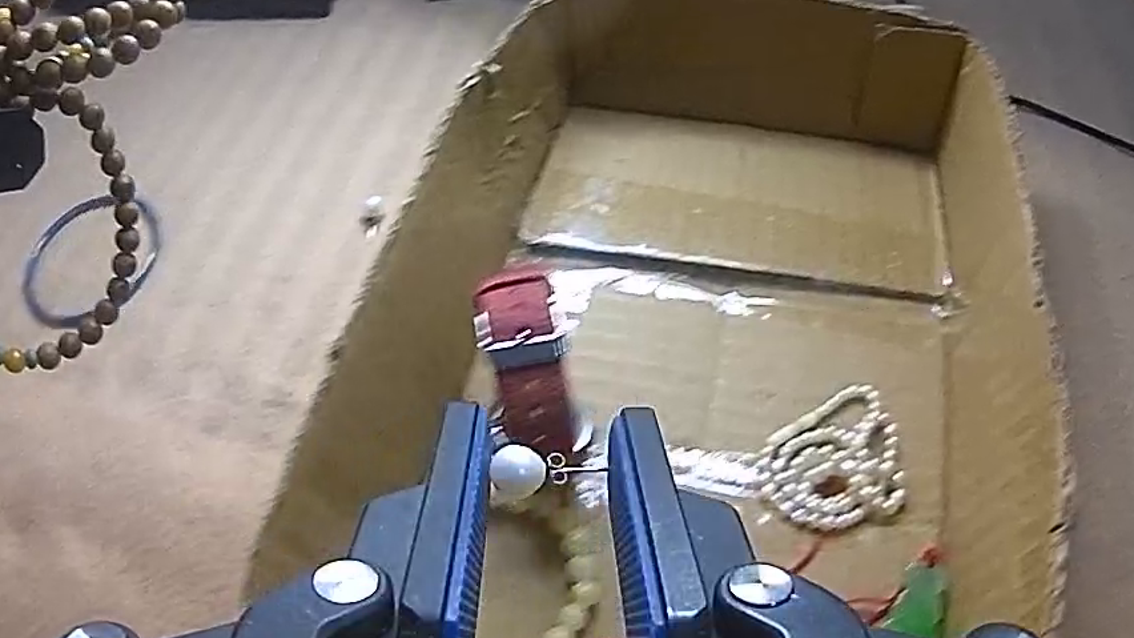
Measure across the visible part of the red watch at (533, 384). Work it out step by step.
Physical span ≈ 5.0 cm
Endpoints: (503, 272), (552, 454)
Apparent span = √((552 − 503)² + (454 − 272)²) = 188 px
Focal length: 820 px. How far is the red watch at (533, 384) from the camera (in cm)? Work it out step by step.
Depth = focal length × physical span ÷ apparent span = 820 × 5.0 ÷ 188 = 21.8 cm
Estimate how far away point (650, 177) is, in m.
0.31
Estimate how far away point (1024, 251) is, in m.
0.20
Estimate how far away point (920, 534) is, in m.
0.20
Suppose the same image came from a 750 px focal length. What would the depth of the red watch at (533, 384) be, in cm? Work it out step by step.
Depth = focal length × physical span ÷ apparent span = 750 × 5.0 ÷ 188 = 19.9 cm
